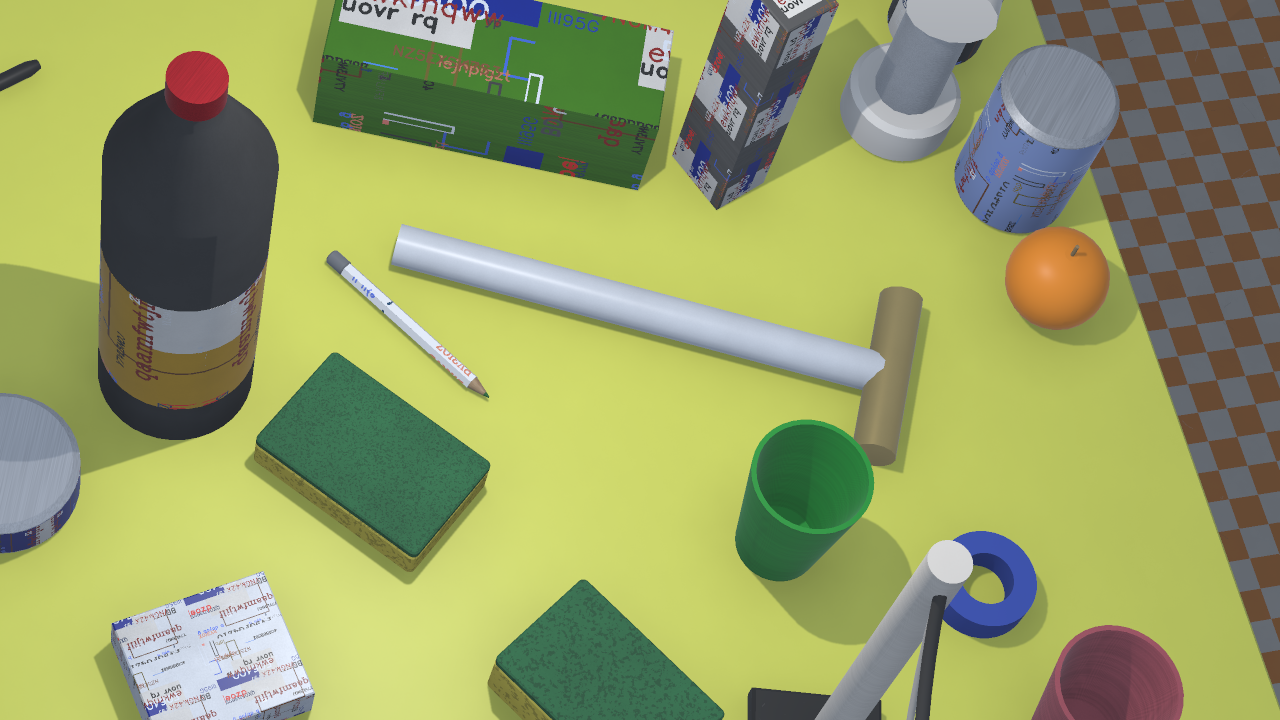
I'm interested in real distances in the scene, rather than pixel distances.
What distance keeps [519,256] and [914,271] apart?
0.25m

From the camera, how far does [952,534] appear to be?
1.65 m

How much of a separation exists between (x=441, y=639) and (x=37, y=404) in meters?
0.26

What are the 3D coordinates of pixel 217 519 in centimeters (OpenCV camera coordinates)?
(-23.7, 9.0, 157.0)

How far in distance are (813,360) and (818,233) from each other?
10.4 centimetres

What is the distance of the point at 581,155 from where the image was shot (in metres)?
1.69

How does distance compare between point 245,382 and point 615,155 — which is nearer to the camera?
point 245,382

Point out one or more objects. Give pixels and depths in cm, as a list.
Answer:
- can (1036,138): 166.1 cm

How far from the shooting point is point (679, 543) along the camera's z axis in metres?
1.61

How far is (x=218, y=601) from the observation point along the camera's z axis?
59.78 inches

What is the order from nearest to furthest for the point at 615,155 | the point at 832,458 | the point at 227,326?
the point at 227,326
the point at 832,458
the point at 615,155

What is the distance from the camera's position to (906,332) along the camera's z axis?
167.8cm

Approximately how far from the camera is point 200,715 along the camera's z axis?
1487 millimetres

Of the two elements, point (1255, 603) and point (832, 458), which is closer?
point (832, 458)

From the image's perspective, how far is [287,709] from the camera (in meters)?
1.51

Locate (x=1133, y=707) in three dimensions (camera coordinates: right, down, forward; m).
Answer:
(0.279, 0.197, 1.581)

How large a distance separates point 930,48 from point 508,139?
10.22 inches

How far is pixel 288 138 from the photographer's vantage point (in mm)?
1692
